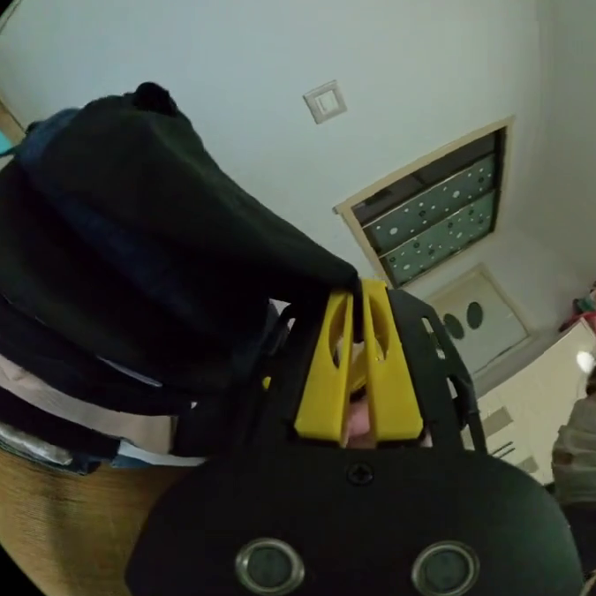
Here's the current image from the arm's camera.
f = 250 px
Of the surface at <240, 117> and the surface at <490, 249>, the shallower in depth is the surface at <240, 117>.
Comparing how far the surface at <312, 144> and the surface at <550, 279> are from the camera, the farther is the surface at <550, 279>.
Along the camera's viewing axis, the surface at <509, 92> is 92 centimeters out.
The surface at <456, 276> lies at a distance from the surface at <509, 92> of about 221 centimeters.
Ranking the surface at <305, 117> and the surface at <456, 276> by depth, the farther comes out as the surface at <456, 276>.
